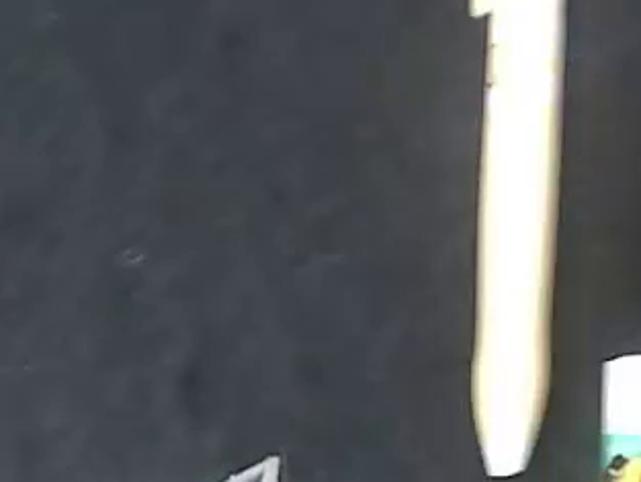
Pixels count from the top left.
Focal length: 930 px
**Check if the point at 101,52 is closer to camera than the point at 601,214. Return a boolean.**
false

**how far away is the point at 197,306 from the camera in this shot
I need it in mm.**
approximately 198 mm

**Tell me if the yellow pen at 519,197 is nearer to the camera than 80 mm. Return a boolean. It may not be in the frame, in which case answer "none".**
false

